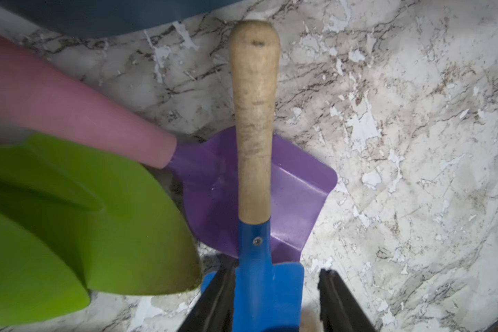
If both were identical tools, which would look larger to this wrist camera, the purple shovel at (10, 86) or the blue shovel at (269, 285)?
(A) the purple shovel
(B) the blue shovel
(A)

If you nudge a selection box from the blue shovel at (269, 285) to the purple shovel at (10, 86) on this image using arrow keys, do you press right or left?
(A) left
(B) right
(A)

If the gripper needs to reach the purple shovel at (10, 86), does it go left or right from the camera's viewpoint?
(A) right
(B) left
(B)

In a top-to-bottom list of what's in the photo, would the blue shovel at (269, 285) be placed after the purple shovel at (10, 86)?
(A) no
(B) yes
(B)

